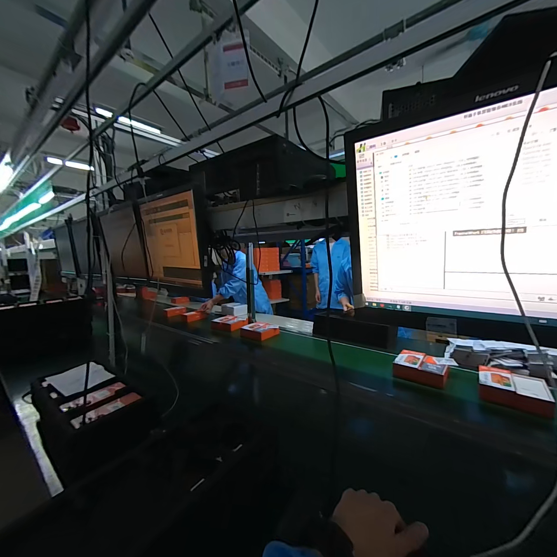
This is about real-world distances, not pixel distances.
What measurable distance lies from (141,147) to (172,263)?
74.7 centimetres

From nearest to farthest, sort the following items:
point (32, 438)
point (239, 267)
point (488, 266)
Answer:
point (488, 266), point (32, 438), point (239, 267)

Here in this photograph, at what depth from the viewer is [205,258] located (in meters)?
0.74

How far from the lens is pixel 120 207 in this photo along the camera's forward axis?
3.309 ft

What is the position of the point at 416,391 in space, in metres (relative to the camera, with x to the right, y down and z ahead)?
(0.621, 0.509, 1.177)

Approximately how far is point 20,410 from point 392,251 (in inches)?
55.55

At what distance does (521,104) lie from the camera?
29.4cm

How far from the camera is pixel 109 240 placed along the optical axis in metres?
1.16

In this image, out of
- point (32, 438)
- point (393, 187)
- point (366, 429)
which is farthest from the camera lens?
point (366, 429)

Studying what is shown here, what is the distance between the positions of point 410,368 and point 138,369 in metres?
1.24

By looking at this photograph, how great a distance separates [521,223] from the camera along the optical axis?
324 millimetres

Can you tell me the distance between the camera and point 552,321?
328 mm

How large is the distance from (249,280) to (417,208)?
5.471ft

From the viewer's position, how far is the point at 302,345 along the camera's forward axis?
1776 mm

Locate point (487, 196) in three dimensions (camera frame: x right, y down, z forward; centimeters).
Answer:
(26.7, -10.5, 33.3)

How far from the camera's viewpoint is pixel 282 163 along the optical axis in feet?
2.46

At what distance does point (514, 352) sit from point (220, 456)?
1.29 meters

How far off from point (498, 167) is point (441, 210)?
0.240 ft

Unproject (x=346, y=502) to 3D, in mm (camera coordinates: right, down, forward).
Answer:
(96, 317, 370)

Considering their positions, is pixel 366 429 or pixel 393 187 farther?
pixel 366 429

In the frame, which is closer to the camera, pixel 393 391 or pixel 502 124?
pixel 502 124

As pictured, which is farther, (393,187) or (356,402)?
(356,402)

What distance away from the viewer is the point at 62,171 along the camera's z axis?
203.3cm
